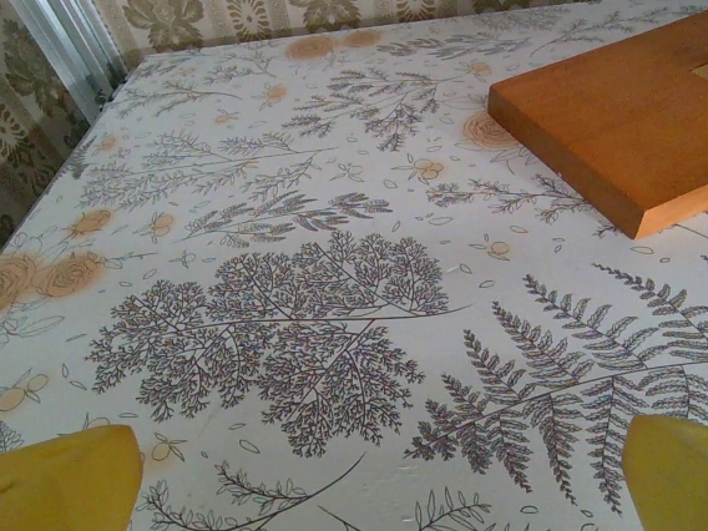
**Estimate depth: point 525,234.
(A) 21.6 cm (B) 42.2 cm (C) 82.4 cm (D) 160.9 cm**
A

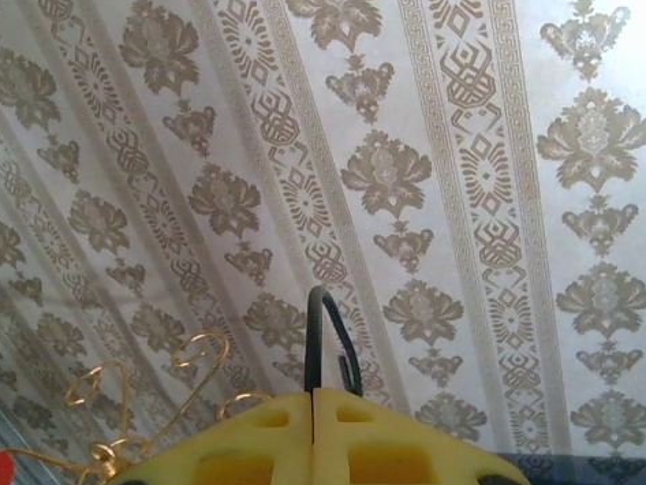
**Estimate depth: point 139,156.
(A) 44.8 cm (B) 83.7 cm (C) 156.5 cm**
A

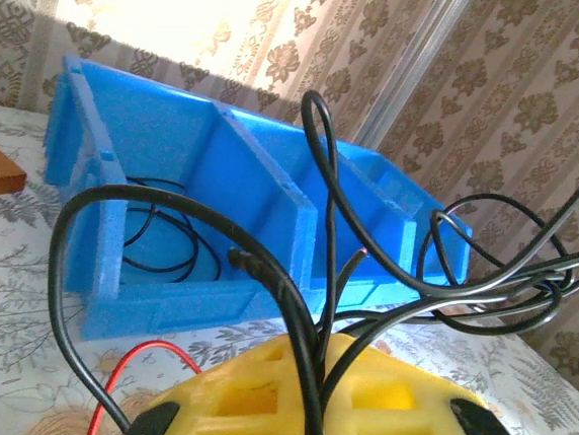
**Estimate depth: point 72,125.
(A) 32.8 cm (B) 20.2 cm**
A

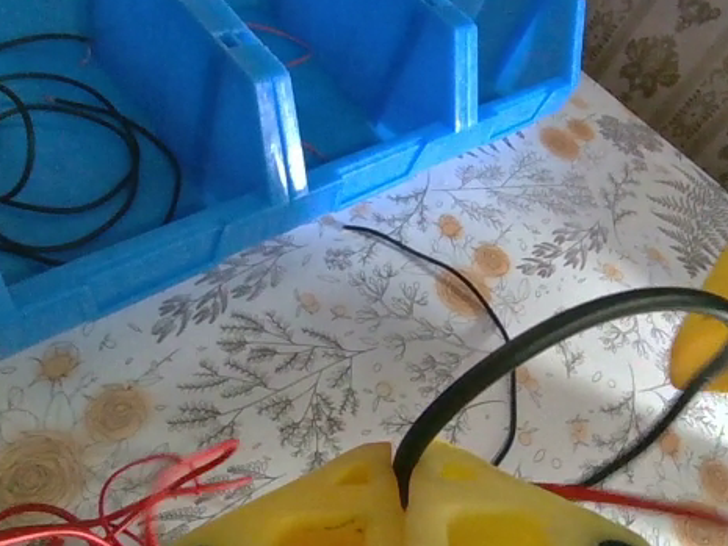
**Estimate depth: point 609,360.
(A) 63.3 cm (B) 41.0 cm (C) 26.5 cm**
B

